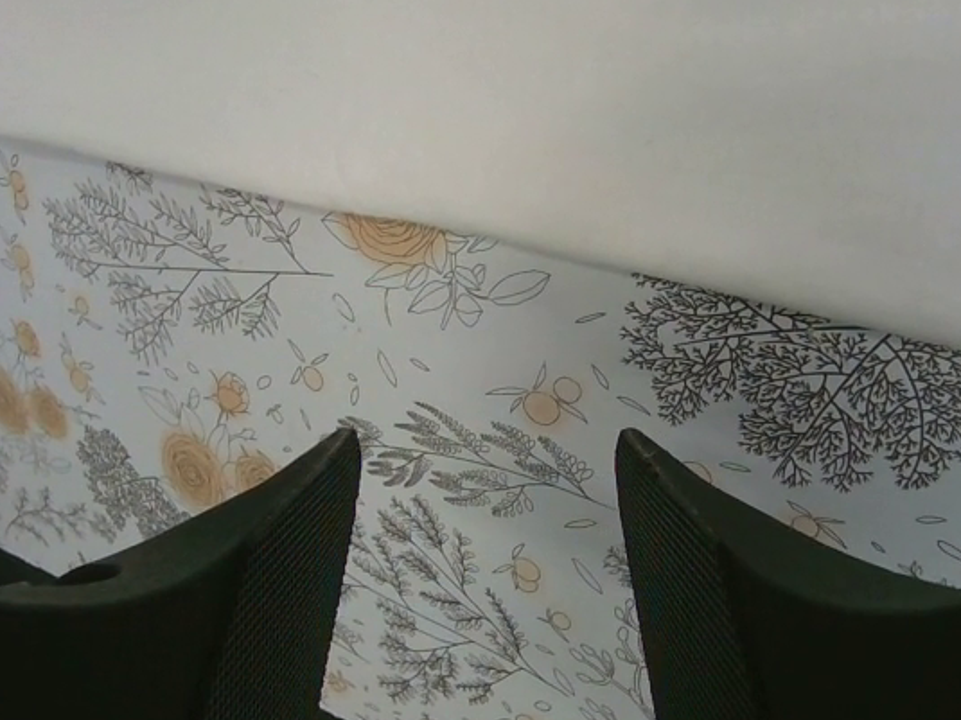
gripper pushed 9 cm where it points... still short of the white cloth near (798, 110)? Write 1 for yes and 0 for no. 0
Give the lateral move that would center the gripper on the white cloth. I need it in centimeters. right: 6.7 cm
